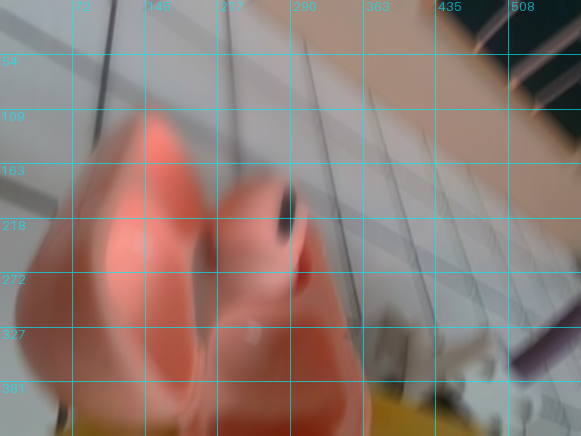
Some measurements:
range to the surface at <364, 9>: 0.540 metres.
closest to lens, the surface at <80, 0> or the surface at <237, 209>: The surface at <237, 209>.
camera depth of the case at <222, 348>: 0.075 metres.
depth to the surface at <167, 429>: 0.072 metres.
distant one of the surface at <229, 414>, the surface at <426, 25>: The surface at <426, 25>.
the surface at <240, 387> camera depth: 0.072 metres.
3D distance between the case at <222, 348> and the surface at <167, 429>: 0.012 metres.
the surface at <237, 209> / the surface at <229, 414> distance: 0.031 metres.
